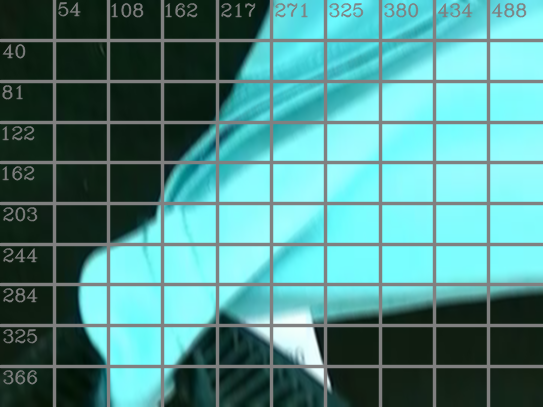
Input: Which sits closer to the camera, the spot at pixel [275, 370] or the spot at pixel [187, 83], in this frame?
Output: The closer one is the spot at pixel [275, 370].
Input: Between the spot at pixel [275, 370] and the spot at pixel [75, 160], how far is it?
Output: ~5.1 inches
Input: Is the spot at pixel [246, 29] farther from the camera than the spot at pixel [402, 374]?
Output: Nope.
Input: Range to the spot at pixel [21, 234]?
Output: Looks like 8.8 inches.
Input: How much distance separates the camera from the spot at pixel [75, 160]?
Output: Approximately 8.4 inches.
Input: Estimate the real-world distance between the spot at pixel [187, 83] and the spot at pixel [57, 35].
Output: Approximately 1.6 inches.
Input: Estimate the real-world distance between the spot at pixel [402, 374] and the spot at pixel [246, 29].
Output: I get 5.3 inches.
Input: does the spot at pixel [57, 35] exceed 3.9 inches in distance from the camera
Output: Yep.
